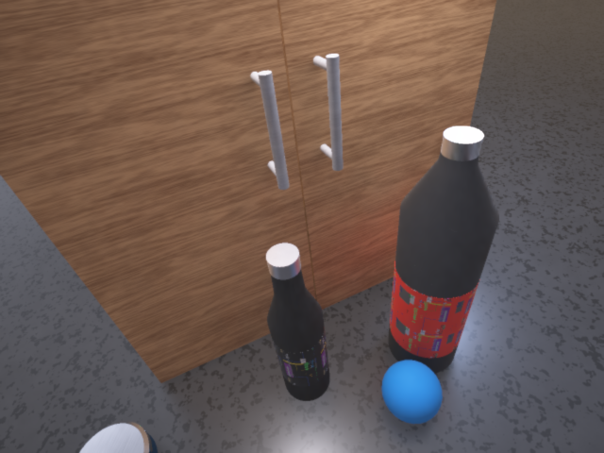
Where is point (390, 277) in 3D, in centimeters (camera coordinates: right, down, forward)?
(14.3, 8.4, 57.5)

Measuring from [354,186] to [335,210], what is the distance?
38mm

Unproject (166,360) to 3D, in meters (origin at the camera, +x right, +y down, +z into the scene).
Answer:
(-0.176, 0.173, 0.459)

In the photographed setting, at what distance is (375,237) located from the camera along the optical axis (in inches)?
19.65

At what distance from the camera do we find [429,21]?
34.6cm

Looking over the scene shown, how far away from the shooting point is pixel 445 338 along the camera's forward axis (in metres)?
0.40

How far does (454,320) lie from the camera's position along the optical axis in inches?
15.01

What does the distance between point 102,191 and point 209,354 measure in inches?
11.09

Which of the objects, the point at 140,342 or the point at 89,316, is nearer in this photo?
the point at 140,342

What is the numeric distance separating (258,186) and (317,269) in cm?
16.8

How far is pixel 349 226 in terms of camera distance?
464mm

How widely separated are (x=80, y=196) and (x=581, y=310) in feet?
2.07

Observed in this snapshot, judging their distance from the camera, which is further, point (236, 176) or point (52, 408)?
point (52, 408)

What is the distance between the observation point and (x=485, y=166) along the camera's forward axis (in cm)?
79.3

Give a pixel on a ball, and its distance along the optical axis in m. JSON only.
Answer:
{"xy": [411, 392], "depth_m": 0.378}

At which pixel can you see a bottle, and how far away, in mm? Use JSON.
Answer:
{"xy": [296, 327], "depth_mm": 350}

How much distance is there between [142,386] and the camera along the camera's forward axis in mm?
483

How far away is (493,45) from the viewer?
1435mm

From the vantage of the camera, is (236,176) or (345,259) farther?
(345,259)
